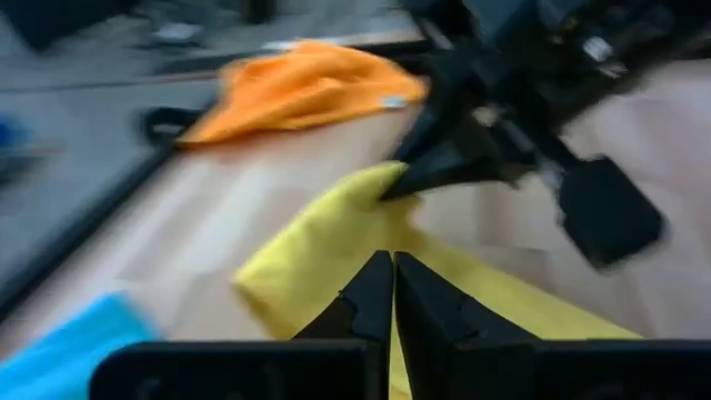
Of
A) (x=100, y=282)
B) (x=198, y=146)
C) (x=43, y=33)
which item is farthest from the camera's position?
(x=43, y=33)

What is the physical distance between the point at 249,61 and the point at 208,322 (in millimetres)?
361

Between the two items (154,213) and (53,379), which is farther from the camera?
(154,213)

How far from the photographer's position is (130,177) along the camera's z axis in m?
0.358

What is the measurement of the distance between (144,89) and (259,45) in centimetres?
119.2

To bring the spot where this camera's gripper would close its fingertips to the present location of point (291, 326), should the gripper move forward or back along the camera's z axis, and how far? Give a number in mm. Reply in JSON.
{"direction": "forward", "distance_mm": 57}

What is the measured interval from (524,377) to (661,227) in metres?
0.127

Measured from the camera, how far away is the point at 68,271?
292 mm

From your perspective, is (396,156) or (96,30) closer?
(396,156)

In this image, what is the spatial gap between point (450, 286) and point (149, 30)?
5347 millimetres

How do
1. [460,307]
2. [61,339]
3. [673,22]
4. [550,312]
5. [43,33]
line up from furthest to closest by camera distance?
[43,33], [61,339], [550,312], [673,22], [460,307]

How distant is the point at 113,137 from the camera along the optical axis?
2646mm

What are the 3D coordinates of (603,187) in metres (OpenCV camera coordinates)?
(0.093, -0.006, 0.135)

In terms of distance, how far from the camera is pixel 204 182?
35.7cm

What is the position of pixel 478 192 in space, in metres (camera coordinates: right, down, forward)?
(0.092, -0.008, 0.278)

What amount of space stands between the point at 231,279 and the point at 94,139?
310.4 centimetres

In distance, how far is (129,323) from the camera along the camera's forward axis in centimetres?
23.0

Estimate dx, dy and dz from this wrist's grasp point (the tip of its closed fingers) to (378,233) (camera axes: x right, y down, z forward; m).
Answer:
(0.001, -0.001, 0.100)

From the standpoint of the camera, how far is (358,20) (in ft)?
12.236

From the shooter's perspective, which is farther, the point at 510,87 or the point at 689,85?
the point at 689,85

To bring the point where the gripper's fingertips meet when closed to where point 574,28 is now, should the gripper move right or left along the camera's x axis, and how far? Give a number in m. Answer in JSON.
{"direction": "right", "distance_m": 0.064}

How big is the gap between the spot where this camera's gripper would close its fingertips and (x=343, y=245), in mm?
85

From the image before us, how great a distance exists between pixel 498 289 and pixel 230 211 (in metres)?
0.226

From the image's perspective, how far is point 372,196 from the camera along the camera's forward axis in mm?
202

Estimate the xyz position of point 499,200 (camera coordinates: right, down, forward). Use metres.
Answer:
(0.105, -0.002, 0.268)

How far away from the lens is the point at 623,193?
0.132m

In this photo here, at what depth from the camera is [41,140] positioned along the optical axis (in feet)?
9.189
